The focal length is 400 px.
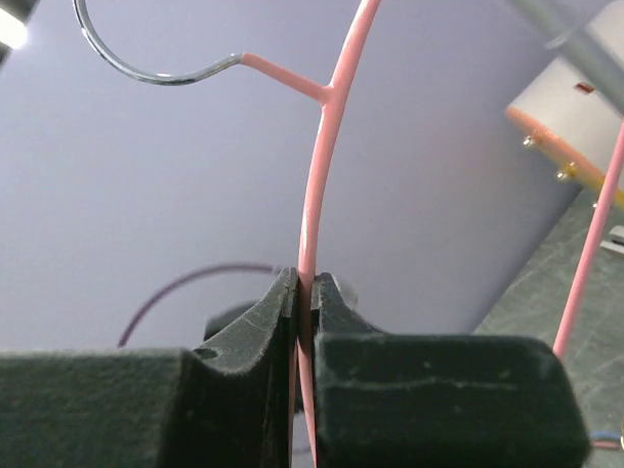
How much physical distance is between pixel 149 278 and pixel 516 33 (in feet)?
2.411

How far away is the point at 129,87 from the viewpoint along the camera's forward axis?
0.611m

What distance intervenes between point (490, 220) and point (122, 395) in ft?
2.502

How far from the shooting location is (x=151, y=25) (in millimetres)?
595

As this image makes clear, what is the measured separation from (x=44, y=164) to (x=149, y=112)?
0.178m

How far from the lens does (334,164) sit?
2.183 ft

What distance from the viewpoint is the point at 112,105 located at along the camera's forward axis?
24.18 inches

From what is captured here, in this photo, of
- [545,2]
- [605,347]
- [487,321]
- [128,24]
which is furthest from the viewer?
[487,321]

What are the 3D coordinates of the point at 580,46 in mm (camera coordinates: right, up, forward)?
(182, 127, 262)

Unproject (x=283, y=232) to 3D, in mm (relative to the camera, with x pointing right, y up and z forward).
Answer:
(-48, 2, 681)

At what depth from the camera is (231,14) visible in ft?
1.975

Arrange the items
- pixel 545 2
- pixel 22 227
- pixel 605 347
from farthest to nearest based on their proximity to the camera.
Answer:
pixel 22 227 → pixel 605 347 → pixel 545 2

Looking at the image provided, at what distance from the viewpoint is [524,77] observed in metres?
0.667

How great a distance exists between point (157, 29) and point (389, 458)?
2.260 ft

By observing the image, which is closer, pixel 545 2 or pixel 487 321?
pixel 545 2

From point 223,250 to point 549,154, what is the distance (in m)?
0.511

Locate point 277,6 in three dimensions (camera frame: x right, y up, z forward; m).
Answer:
(-0.053, 0.345, 0.606)

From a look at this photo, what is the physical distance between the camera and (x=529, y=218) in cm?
72.5

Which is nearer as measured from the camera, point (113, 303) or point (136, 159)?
point (136, 159)

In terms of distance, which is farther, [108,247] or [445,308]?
[445,308]

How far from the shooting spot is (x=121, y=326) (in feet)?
2.260

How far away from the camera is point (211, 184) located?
0.653 metres

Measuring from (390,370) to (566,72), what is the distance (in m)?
0.556
